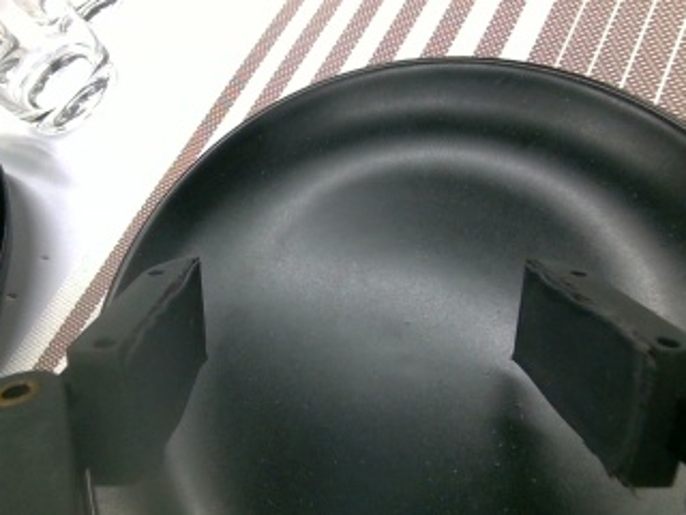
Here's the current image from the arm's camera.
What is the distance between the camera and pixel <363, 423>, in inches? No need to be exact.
Around 6 inches

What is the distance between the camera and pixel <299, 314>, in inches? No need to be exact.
Around 7 inches

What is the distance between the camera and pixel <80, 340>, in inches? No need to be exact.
Around 3 inches

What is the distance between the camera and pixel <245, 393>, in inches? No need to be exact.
Around 6 inches

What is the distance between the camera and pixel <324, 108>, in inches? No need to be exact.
Around 7 inches

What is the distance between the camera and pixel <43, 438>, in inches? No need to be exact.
Around 2 inches

